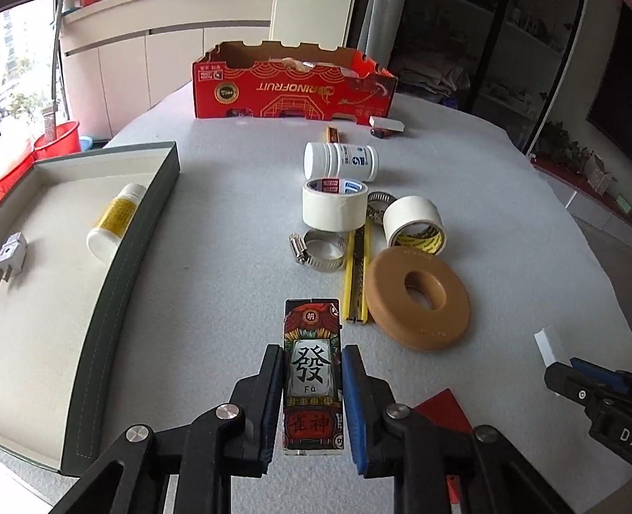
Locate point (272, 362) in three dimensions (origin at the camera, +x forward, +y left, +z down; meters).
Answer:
(0.101, 0.016, 0.037)

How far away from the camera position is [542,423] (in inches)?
5.89

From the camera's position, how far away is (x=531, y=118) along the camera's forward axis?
120.1cm

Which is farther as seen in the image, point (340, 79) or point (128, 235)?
point (340, 79)

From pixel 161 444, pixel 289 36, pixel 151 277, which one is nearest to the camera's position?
pixel 161 444

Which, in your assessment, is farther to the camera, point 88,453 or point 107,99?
point 107,99

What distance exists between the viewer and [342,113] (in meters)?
0.409

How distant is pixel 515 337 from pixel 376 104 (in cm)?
36.1

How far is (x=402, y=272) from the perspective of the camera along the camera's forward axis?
20.1 centimetres

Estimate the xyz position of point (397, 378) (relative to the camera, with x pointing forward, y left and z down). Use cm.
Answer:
(16.9, -5.1, 7.4)

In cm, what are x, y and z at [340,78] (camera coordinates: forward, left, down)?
(36.5, -3.5, -24.9)

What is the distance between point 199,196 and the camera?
25.9 cm

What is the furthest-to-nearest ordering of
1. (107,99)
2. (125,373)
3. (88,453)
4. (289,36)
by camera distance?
(107,99) → (289,36) → (125,373) → (88,453)

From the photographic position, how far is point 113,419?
122 millimetres

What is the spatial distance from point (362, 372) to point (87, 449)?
0.146m

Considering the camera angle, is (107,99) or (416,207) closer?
(416,207)

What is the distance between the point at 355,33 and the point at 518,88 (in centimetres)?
99.8

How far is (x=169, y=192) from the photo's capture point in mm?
254

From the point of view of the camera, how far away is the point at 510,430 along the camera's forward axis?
0.482 ft

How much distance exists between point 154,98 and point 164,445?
148.2cm

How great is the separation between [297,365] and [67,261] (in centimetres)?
21.0

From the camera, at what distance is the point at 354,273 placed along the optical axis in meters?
0.213

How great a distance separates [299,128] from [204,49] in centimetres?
97.4
